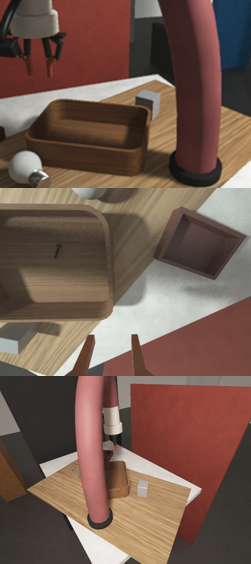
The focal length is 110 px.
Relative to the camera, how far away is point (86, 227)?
0.168 meters

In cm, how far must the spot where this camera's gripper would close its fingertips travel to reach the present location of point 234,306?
58.9

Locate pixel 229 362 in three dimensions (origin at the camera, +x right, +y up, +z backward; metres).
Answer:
(0.324, -0.251, -0.340)

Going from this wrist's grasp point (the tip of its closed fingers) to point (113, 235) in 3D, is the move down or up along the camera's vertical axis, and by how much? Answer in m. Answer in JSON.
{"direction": "up", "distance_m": 0.129}

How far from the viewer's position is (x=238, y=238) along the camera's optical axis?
0.161 metres

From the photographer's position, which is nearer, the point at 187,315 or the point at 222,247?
the point at 222,247

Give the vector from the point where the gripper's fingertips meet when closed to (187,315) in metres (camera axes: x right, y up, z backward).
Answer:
(0.153, -0.024, -0.148)

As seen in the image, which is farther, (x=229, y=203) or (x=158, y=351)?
(x=158, y=351)

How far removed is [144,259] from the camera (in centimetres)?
19.4

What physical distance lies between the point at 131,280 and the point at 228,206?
0.620 ft

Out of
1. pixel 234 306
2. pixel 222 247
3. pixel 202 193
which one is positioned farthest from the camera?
pixel 234 306

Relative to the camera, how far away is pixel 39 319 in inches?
6.96

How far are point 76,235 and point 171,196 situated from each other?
15.3cm

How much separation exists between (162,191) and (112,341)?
31.8cm

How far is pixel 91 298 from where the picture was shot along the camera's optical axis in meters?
0.220

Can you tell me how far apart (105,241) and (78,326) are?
20.0cm

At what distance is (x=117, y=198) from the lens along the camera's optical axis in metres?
0.157

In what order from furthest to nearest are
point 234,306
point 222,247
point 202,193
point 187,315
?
point 234,306 → point 187,315 → point 222,247 → point 202,193

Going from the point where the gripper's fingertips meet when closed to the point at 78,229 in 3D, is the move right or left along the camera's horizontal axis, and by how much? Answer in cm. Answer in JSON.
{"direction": "left", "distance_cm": 6.2}

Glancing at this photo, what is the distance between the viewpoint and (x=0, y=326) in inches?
9.69

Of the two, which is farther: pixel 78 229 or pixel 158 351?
pixel 158 351

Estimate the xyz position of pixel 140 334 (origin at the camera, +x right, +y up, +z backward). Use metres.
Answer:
(0.036, -0.131, -0.270)

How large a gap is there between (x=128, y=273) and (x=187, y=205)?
13.8 centimetres

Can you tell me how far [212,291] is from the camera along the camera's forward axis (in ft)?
0.739

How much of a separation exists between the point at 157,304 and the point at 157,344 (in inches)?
14.94

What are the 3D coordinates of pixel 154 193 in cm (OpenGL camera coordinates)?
(4.2, 12.6, -15.6)

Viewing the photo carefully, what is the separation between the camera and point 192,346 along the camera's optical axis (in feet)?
1.405
